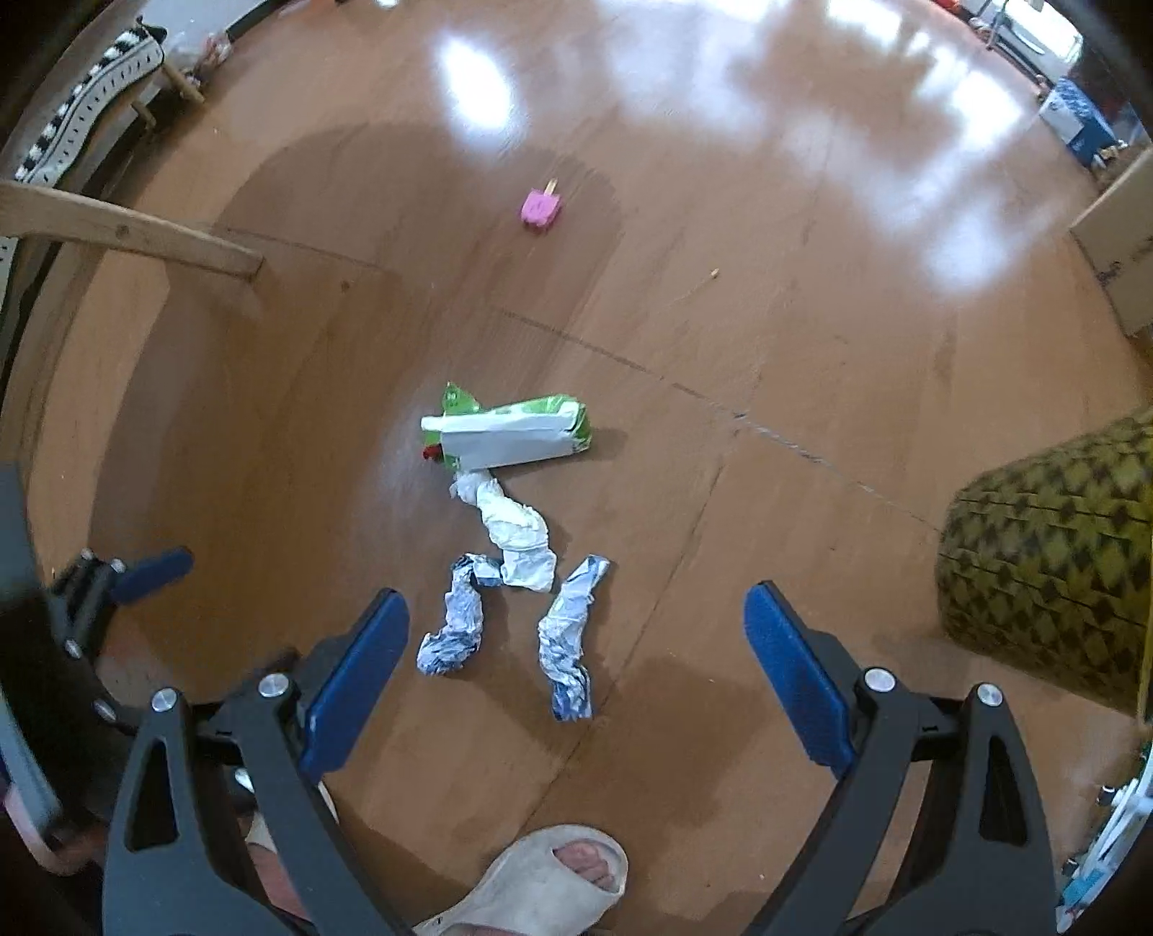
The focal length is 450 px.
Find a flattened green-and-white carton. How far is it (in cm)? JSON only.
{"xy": [512, 433], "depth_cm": 31.9}
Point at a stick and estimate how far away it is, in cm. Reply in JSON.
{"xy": [540, 210], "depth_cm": 37.9}
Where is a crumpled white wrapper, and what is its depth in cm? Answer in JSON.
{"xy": [514, 536], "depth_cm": 32.9}
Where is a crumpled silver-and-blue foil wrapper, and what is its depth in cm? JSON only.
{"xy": [568, 642], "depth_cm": 31.8}
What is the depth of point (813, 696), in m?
0.070
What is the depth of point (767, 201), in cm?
37.3
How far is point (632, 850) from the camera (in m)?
0.304
